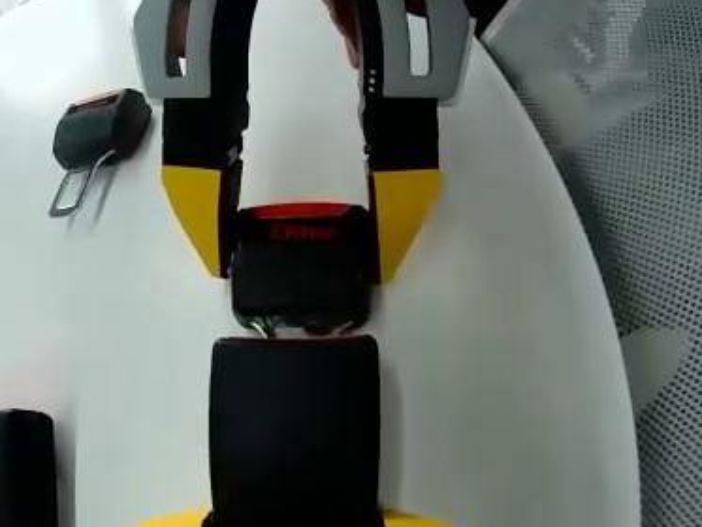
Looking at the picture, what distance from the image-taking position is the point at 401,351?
0.140 m

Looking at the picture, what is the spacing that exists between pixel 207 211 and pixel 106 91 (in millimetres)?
174

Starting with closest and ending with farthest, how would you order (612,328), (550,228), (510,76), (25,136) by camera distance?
(612,328) → (550,228) → (25,136) → (510,76)

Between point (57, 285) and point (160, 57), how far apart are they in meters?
0.113

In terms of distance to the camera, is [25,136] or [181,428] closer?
[181,428]

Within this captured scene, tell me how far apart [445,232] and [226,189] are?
0.090 m

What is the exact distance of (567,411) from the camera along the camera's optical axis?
5.24 inches

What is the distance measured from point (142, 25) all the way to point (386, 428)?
0.515 ft

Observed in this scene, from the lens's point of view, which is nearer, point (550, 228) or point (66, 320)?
point (66, 320)

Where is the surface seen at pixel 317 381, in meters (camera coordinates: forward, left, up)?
(0.102, 0.009, -0.031)

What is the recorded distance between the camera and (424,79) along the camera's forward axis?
11.1cm

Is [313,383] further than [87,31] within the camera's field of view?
No

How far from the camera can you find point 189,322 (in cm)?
14.0

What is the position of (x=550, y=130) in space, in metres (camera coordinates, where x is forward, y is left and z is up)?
(0.232, -0.134, 0.091)

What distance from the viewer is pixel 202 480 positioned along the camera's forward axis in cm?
11.3

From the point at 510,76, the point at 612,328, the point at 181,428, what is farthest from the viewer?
the point at 510,76

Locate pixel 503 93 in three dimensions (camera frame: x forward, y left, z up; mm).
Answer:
(222, -98, 108)

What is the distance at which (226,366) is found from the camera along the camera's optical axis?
103mm

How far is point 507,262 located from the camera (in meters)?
0.162

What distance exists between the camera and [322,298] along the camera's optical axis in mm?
132

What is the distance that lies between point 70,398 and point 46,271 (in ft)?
0.217

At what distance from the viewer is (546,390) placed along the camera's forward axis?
137 mm

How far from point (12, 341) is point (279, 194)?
0.142 meters
